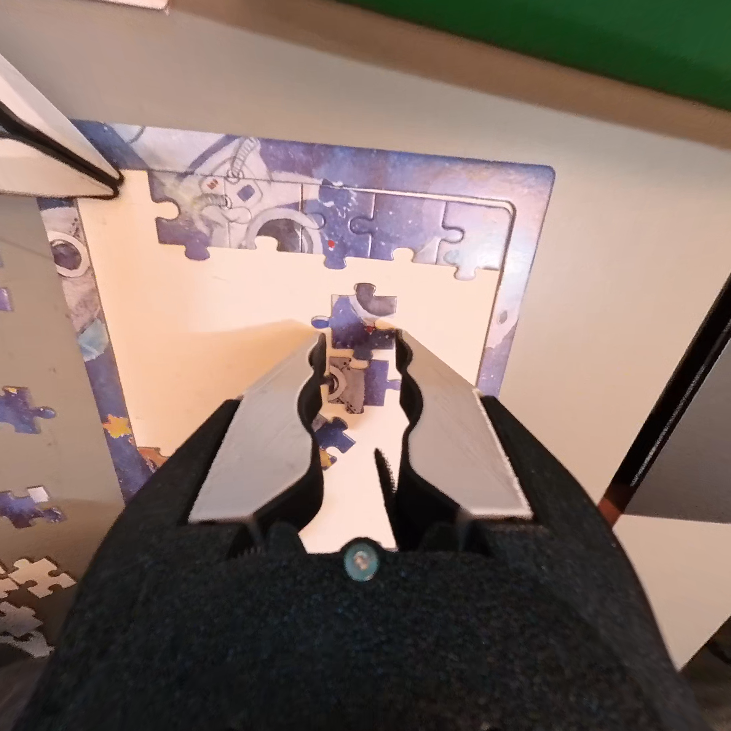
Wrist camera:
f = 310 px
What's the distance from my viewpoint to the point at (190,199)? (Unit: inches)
Roughly 5.1 inches.
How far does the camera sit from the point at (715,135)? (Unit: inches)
Roughly 5.2 inches.
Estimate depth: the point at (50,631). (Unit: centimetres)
Roughly 22.4 centimetres.
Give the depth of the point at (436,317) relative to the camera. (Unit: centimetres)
Roughly 15.6 centimetres.
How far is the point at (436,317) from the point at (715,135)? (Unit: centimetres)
Roughly 13.8 centimetres.
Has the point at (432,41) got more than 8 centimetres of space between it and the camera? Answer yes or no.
Yes.
